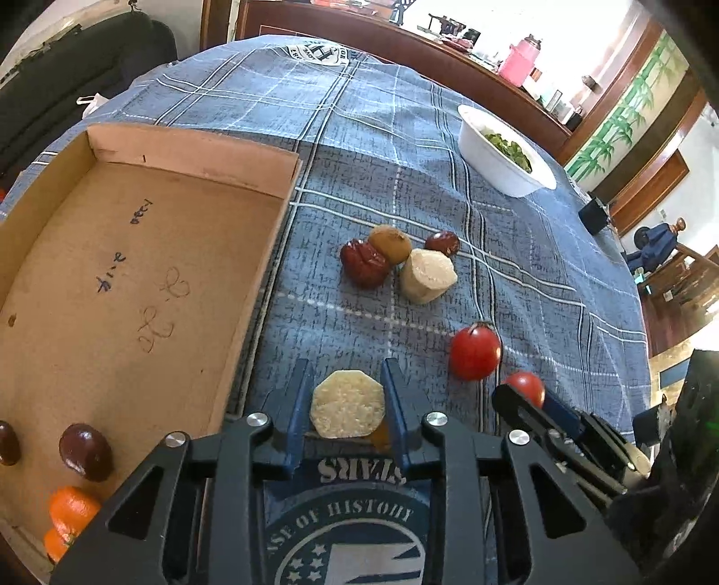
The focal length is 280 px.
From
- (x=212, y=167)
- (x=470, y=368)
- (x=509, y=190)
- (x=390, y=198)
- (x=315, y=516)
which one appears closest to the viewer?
(x=315, y=516)

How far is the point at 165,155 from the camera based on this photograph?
0.154m

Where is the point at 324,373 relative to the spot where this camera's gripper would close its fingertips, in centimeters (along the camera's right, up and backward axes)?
(-1.1, -0.5, -0.7)

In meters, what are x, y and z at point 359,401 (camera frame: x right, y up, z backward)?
(0.005, -0.042, -0.105)

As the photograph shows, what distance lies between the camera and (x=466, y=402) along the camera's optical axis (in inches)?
5.91

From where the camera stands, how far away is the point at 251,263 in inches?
5.94

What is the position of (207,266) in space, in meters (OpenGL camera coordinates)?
(-0.078, 0.016, -0.142)

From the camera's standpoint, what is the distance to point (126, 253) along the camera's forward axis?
12.8cm

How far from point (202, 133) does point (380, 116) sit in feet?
0.710

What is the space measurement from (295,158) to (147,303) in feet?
0.396

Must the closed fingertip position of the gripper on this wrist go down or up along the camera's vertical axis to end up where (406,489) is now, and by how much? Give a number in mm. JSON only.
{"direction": "down", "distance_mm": 68}

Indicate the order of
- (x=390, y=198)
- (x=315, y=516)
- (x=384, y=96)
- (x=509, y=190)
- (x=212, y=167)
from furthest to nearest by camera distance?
(x=384, y=96) > (x=509, y=190) > (x=390, y=198) > (x=212, y=167) > (x=315, y=516)

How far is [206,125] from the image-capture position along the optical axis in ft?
0.652

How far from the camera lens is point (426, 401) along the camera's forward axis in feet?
0.292

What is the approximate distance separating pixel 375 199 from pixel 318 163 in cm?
5.6

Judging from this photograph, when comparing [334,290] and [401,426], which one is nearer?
[401,426]

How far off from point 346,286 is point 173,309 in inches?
3.92

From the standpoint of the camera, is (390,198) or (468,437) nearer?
(468,437)

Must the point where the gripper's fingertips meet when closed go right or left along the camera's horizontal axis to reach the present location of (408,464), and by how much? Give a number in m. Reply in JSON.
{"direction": "right", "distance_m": 0.018}

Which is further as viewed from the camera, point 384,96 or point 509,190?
point 384,96

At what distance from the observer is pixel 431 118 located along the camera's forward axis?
0.320 metres

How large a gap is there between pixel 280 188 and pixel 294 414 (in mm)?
144

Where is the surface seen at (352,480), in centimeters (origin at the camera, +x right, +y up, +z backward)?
(0.3, -9.1, -11.5)

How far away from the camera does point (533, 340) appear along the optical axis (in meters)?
0.183

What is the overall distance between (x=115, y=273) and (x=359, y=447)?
16.7 centimetres

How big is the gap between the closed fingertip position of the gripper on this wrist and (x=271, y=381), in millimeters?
37

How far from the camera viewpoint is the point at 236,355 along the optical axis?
0.097 metres
